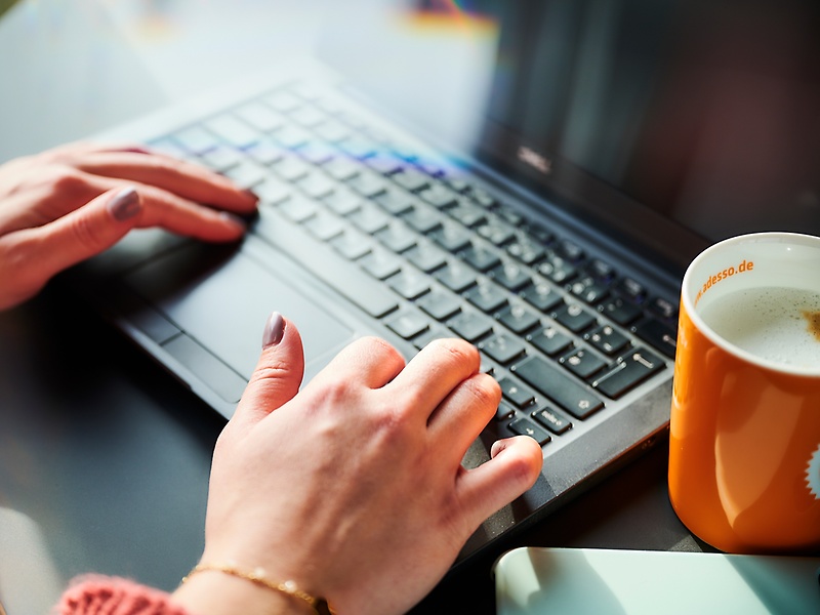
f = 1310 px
the keyboard key located at x=558, y=386 distance from viewpoint (cm): 51.3
the keyboard key located at x=558, y=386 to the laptop keyboard located at x=441, y=256 dist (cm): 9.4
camera-to-laptop keyboard distance (cm): 57.7
